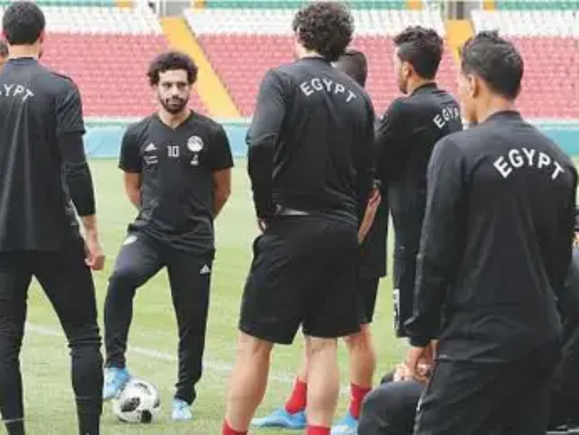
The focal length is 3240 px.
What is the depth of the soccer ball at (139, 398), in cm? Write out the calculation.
Endpoints: (113, 401), (160, 401)
True span ≈ 25.4 cm
Span in pixels = 160 − 113 = 47 px
Depth = focal length × true span / span in pixels = 3240 × 25.4 / 47 = 1751.0 cm
